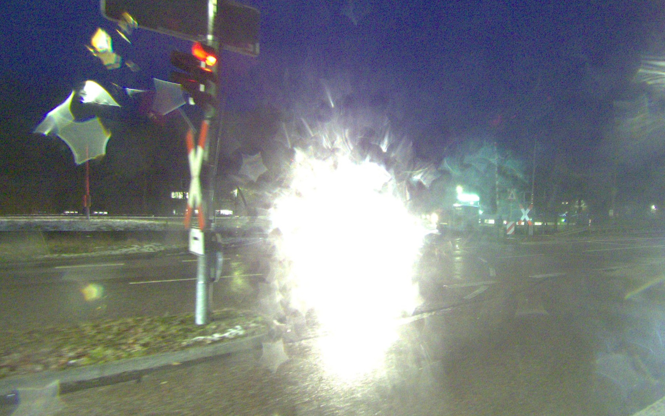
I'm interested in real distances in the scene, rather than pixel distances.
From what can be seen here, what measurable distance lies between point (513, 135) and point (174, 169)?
21793mm

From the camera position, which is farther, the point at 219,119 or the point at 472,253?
the point at 472,253

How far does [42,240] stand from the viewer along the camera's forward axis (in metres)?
12.6

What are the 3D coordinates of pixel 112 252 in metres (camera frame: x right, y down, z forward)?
(-6.88, 1.34, 11.35)

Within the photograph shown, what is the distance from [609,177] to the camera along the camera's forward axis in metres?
35.9

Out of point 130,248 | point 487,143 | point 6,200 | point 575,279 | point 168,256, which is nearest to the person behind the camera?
point 168,256

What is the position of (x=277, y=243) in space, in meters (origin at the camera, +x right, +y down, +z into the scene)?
(-2.36, 1.46, 15.53)

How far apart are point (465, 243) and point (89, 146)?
160 ft

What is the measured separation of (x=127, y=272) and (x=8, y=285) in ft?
6.93

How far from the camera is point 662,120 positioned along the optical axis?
16.9 m

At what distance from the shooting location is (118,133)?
42150 mm

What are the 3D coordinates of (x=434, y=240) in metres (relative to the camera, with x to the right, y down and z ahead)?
(5.51, 1.67, 19.42)

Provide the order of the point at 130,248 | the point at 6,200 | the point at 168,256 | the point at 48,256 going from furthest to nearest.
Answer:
the point at 6,200, the point at 130,248, the point at 48,256, the point at 168,256

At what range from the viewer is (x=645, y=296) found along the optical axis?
21.9ft

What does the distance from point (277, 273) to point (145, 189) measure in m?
43.5

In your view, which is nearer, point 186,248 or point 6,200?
point 186,248

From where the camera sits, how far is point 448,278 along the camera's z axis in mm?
8312

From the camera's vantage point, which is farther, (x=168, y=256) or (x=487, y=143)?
(x=487, y=143)

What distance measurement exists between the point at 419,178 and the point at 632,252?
186 feet

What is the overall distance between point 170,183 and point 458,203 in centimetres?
4396

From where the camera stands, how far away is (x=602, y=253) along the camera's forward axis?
14115mm

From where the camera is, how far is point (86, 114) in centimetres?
4626

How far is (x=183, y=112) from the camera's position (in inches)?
170
